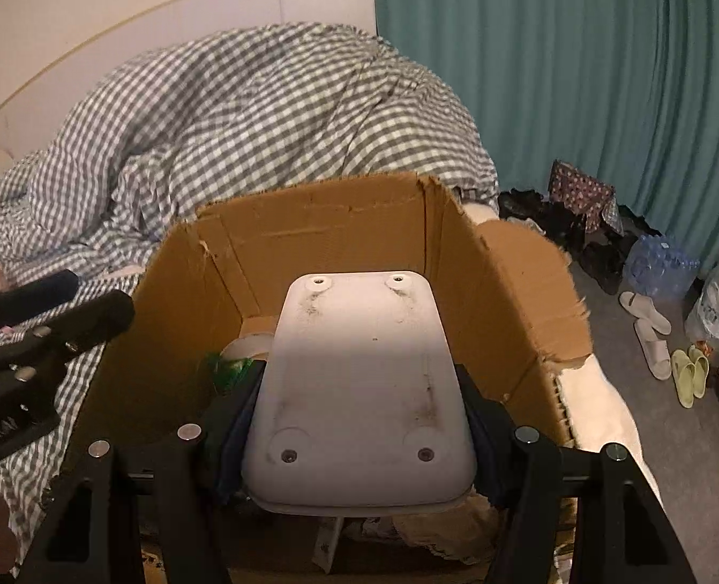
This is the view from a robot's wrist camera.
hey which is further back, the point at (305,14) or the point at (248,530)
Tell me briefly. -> Looks like the point at (305,14).
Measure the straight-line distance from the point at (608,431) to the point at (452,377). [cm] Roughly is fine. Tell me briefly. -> It's about 23 cm.
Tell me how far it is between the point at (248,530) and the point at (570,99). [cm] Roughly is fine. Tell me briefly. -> My estimate is 187 cm.
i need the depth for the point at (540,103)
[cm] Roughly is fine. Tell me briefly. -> It's about 120 cm away.
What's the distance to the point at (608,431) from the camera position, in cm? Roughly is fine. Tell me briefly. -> Approximately 21 cm.
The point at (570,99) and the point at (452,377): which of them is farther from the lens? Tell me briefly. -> The farther one is the point at (570,99).
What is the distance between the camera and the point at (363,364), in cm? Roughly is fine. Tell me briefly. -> I'd say 11 cm.
